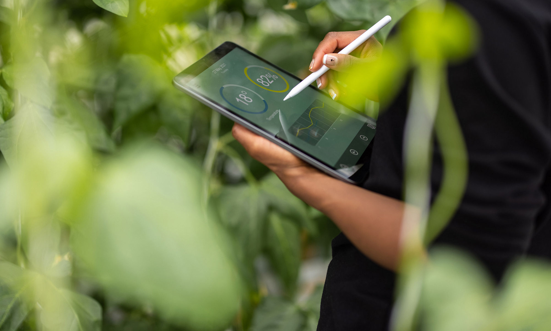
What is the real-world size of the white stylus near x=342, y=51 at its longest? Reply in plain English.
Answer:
0.156 meters, roughly.
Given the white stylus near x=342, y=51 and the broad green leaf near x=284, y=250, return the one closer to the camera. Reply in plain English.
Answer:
The white stylus sits closer.
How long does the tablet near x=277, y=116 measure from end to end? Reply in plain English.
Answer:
Best guess, 0.238 meters.
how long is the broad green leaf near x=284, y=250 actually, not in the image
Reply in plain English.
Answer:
Around 0.118 meters, longest side.
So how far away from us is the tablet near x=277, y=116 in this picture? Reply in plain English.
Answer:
Looks like 0.519 meters.
